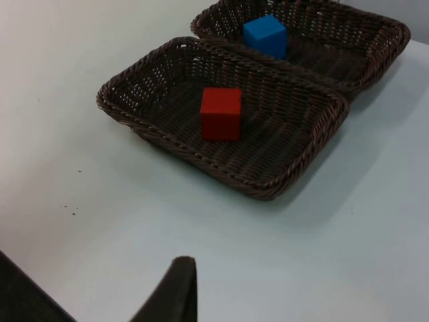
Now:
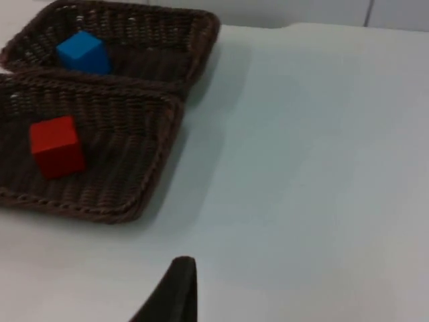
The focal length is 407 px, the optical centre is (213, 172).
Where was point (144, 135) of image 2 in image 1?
[298, 126]
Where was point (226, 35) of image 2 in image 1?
[411, 50]
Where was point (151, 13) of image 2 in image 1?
[341, 12]
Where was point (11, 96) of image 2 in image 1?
[193, 59]
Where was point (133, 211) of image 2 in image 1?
[273, 191]
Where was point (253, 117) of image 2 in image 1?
[416, 139]
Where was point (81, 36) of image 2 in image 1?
[268, 19]
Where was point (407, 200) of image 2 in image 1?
out of view
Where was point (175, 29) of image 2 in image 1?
[360, 32]
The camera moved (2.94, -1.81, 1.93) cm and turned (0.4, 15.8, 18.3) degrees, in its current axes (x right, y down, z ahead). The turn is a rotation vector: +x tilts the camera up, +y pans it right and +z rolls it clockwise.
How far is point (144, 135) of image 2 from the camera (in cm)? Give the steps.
In image 1: (298, 126)
Lens distortion: small
Without the rotation = (298, 126) rotated by (-0.4, -15.8, -18.3) degrees = (168, 123)
Shift in x = 168 - 144 = 24 px
Pixels from centre = 168 - 213 = -45 px
Depth = (focal length * move right - pixels from centre * move ahead) / shift = (407 * 2.94 - (-45) * 1.93) / 24 = (1196.58 - (-86.85)) / 24 = 1283.43 / 24 = 53.5 cm
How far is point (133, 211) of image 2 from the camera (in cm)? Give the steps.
In image 1: (273, 191)
Lens distortion: small
Without the rotation = (273, 191) rotated by (-0.4, -15.8, -18.3) degrees = (165, 192)
Shift in x = 165 - 133 = 32 px
Pixels from centre = 165 - 213 = -48 px
Depth = (focal length * move right - pixels from centre * move ahead) / shift = (407 * 2.94 - (-48) * 1.93) / 32 = (1196.58 - (-92.64)) / 32 = 1289.22 / 32 = 40.3 cm
